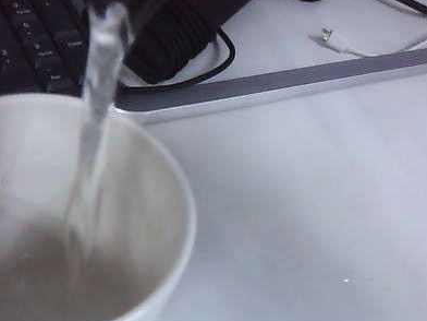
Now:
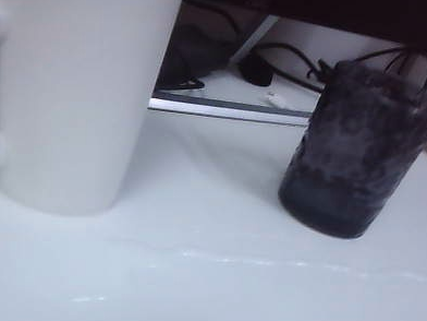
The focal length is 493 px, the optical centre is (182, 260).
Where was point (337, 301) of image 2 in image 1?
out of view
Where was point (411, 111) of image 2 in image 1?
out of view
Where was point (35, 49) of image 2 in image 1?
out of view
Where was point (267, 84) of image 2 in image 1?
out of view
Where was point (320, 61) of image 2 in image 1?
out of view
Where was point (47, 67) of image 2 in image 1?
out of view
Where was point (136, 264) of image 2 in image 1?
out of view
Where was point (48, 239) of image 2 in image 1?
out of view
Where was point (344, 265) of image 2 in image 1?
out of view
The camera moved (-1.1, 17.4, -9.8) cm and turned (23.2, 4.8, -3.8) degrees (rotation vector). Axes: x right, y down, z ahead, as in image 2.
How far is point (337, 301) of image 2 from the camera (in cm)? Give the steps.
Same point in image 1: out of view, so can't triangulate
Depth ≈ 29.6 cm
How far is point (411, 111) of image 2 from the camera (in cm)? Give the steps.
Same point in image 1: out of view, so can't triangulate
Depth ≈ 28.8 cm
